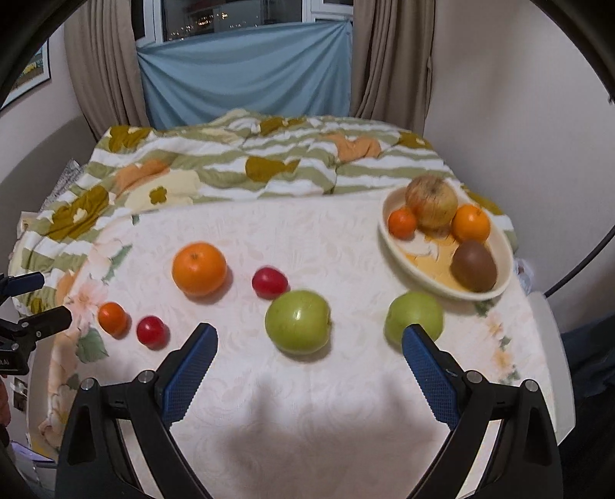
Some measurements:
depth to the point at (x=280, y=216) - 309 mm
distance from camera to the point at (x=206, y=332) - 97 mm
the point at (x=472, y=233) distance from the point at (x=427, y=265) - 81 mm
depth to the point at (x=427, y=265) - 251 mm
